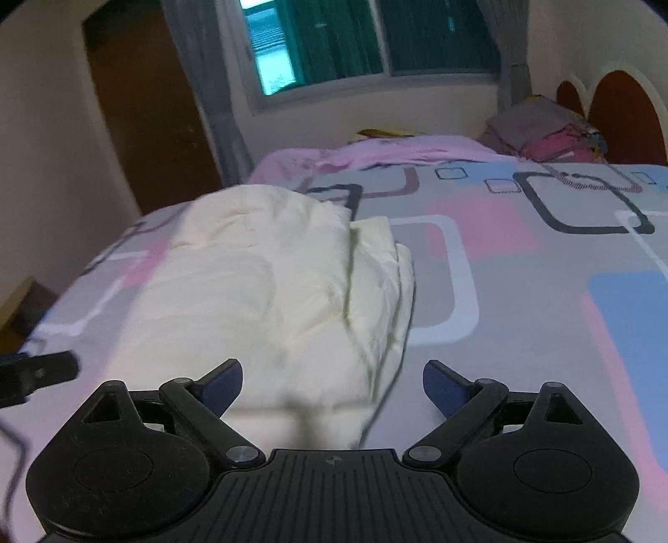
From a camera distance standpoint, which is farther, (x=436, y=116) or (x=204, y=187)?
(x=204, y=187)

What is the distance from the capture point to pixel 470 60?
4.674ft

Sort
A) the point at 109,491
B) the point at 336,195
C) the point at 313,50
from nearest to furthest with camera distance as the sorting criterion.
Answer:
the point at 109,491
the point at 336,195
the point at 313,50

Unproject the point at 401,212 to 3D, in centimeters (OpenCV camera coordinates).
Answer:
(9.1, -10.5, 41.9)

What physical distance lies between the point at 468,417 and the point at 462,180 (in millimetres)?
525

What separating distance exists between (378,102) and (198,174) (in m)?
1.276

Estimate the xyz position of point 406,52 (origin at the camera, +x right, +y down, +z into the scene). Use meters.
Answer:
(0.432, -1.430, 1.453)

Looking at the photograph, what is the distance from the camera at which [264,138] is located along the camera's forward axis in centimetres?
178.2

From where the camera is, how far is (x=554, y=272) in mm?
250

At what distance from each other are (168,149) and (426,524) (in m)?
2.351

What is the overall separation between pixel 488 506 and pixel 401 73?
6.730 feet

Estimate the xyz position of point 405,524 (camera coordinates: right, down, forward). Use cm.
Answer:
(1.1, 3.8, 3.9)

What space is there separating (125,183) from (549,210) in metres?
2.669

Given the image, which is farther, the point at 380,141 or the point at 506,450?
the point at 380,141

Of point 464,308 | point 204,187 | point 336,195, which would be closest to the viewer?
point 464,308

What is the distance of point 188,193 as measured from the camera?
6.555 feet

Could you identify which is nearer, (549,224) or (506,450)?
(506,450)

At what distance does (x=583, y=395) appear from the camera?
144 millimetres

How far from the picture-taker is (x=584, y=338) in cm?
17.7

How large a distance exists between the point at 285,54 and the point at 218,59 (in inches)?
16.35

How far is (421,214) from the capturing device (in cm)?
40.1

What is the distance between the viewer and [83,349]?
305mm

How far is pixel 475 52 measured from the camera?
1385 millimetres
